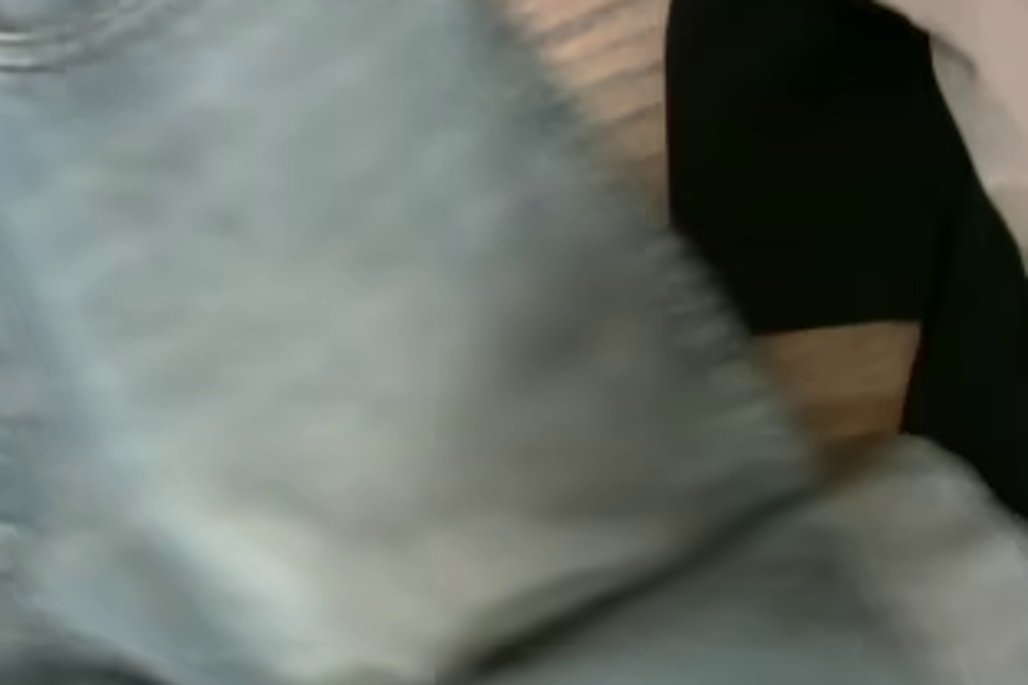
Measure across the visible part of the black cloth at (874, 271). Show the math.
Real size: about 5.9 cm
Edges: (749, 326), (996, 219)
Size in pixels = sqrt((996 - 749)^2 + (326 - 219)^2) = 269 px
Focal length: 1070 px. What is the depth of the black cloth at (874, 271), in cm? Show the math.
Depth = focal length * real size / size in pixels = 1070 * 5.9 / 269 = 23.5 cm
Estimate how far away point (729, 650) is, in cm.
27.2
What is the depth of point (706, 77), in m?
0.250
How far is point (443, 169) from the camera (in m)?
0.271
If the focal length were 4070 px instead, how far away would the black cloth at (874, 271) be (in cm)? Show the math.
Depth = focal length * real size / size in pixels = 4070 * 5.9 / 269 = 89.3 cm
